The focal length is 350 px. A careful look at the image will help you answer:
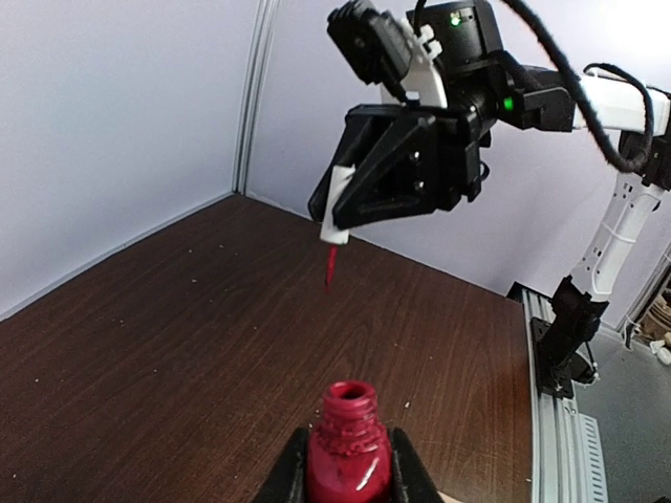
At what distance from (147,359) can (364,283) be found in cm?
37.7

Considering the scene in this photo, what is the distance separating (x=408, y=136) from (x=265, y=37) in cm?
68.9

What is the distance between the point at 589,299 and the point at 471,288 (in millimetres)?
272

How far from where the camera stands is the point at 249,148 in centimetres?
81.9

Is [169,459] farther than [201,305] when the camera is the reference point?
No

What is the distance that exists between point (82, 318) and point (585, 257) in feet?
2.390

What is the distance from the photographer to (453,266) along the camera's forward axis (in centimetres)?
78.0

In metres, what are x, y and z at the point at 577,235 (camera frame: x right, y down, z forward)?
(0.499, -0.058, 0.644)

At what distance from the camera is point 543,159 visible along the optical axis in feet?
2.010

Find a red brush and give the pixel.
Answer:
(330,267)

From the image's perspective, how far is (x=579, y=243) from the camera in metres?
0.649

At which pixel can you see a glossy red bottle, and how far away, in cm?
(346,473), 6.7 cm

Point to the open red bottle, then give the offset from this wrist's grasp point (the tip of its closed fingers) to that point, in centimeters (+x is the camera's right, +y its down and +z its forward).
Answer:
(346,430), offset (-0.1, -1.7, -2.3)

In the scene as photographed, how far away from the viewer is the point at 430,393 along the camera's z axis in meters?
0.433

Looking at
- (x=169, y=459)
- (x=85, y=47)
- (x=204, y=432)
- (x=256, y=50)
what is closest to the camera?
(x=169, y=459)

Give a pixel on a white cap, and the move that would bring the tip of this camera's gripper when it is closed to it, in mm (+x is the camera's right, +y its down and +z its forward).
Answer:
[333, 231], offset (-7, -71, 111)

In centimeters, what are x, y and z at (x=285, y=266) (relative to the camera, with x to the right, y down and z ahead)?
(-10.2, 0.8, 61.0)

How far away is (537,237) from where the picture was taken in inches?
26.82

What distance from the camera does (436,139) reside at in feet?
0.686

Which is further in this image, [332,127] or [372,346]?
[332,127]

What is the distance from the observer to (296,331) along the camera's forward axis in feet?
1.579
